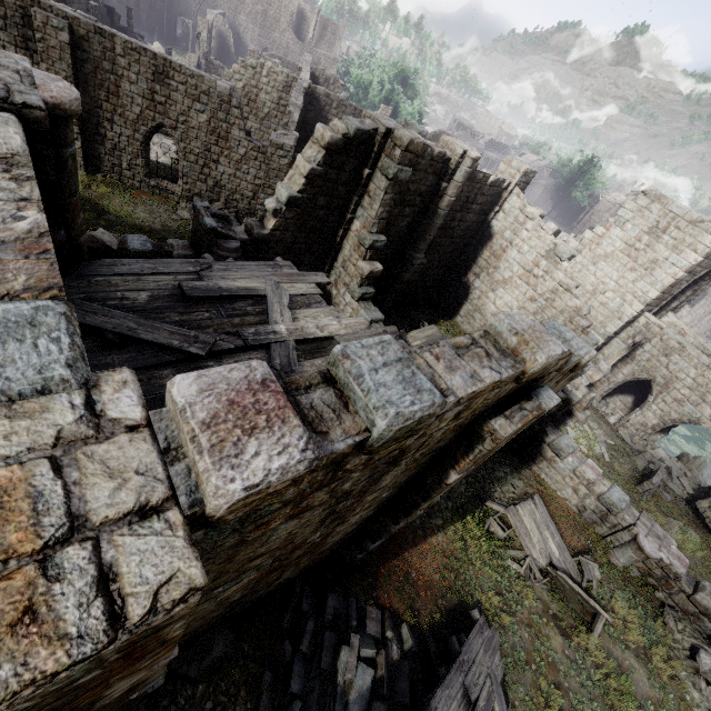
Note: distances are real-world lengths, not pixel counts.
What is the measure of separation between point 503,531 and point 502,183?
15462mm

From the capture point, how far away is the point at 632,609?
36.0 ft

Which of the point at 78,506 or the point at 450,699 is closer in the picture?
the point at 78,506

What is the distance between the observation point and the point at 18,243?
235cm

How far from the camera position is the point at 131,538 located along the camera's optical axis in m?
1.52

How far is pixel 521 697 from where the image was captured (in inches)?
322

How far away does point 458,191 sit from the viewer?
15.2m

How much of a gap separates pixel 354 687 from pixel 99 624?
755cm

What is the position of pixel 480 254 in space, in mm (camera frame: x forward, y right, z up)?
(19578, 6883, 5537)

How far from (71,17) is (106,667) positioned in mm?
23230

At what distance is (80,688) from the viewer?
5.29 ft

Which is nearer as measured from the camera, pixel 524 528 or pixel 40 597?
pixel 40 597

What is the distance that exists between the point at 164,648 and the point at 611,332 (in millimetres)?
23086

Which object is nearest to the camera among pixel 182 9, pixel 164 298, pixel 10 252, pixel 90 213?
pixel 10 252

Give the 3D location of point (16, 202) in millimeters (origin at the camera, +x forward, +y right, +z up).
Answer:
(2584, -2467, 1110)

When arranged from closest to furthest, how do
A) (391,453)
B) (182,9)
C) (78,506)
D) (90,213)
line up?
(78,506), (391,453), (90,213), (182,9)

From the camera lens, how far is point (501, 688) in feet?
26.5

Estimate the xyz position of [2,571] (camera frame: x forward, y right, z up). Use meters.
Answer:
(1.31, -1.30, -0.80)

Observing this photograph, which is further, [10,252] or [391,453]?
[391,453]

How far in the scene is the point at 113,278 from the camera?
517 cm

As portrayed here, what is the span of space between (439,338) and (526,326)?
13.4 m

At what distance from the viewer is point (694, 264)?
16.5m

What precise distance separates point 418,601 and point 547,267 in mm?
15317
